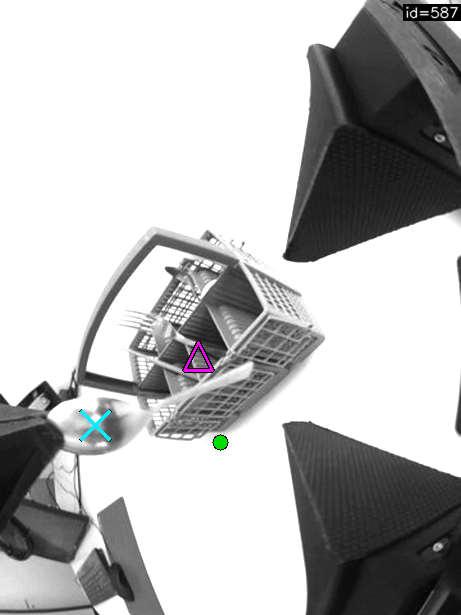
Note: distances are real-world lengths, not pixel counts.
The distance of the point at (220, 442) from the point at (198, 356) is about 160 millimetres.
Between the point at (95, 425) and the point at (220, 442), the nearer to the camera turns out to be the point at (95, 425).
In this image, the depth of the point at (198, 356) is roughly 319 millimetres.
